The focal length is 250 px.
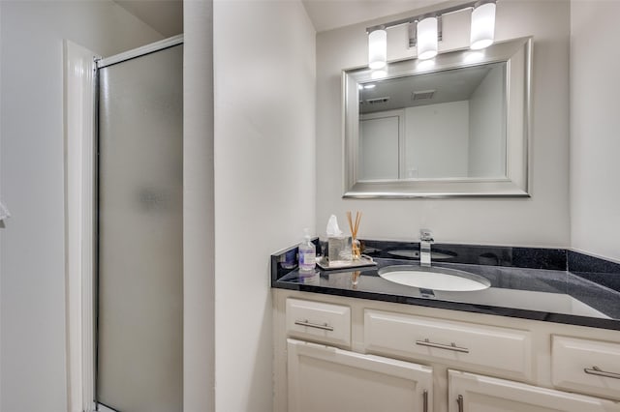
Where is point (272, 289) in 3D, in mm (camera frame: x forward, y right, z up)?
(980, -147, -331)

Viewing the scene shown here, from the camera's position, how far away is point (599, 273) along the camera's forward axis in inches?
36.0

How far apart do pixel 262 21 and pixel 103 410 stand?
1746 millimetres

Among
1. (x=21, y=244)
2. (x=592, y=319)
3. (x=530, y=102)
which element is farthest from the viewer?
(x=530, y=102)

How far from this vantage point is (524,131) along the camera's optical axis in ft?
3.66

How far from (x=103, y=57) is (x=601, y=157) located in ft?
6.91

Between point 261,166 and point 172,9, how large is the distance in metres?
1.04

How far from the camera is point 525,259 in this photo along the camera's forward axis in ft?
3.63

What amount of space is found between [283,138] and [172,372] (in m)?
1.04

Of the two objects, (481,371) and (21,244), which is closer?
(481,371)

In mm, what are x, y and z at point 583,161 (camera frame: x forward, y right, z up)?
(995, 1098, 181)

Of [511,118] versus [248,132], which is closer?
[248,132]

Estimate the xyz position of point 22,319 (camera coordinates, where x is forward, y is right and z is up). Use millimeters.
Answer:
(900, -1043, -413)

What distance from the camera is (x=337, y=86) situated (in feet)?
4.68

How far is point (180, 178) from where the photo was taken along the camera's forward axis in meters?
0.93

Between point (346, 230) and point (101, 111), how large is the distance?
4.27ft

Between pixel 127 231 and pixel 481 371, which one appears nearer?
pixel 481 371

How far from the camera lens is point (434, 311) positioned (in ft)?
2.55

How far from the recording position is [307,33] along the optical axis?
1342mm

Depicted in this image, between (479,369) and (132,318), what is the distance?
1289 mm

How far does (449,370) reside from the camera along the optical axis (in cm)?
76

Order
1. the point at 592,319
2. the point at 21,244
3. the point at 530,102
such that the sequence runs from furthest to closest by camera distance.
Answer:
the point at 530,102, the point at 21,244, the point at 592,319

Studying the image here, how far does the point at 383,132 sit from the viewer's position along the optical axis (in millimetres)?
1350
